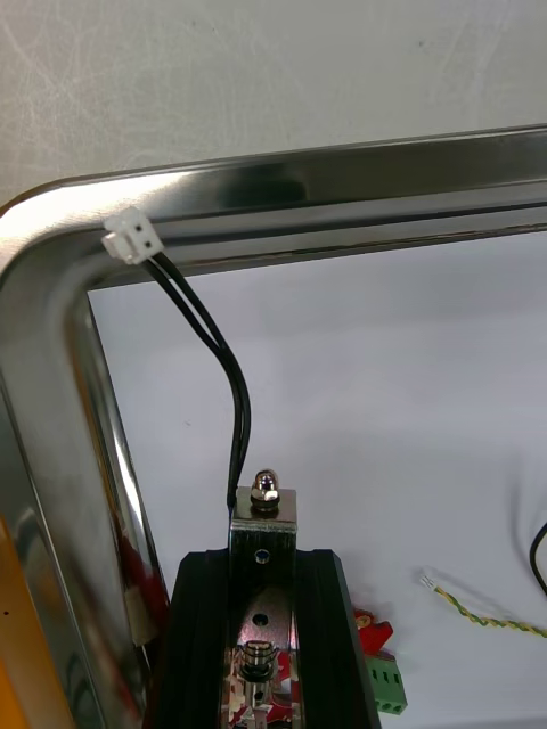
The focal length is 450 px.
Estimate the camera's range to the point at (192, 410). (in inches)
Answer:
5.6 in
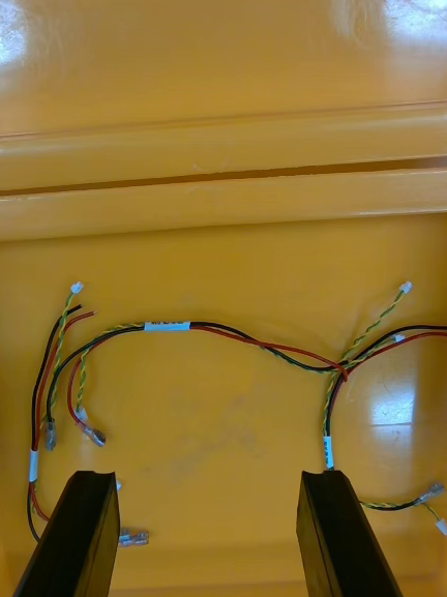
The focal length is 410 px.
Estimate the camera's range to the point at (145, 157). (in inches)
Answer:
5.0 in
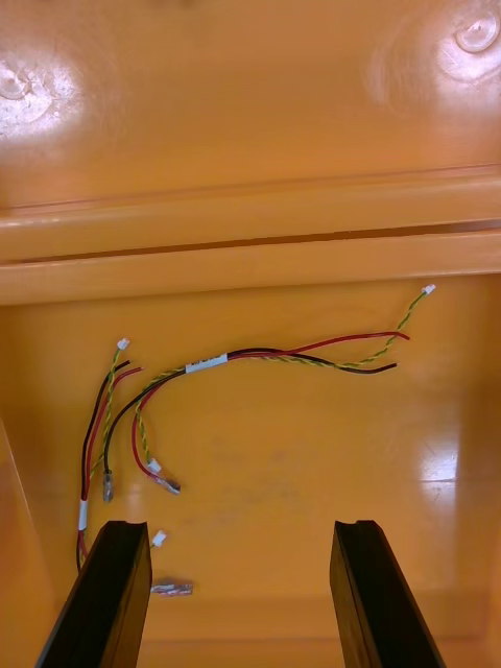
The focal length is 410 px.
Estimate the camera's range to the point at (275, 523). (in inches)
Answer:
10.2 in
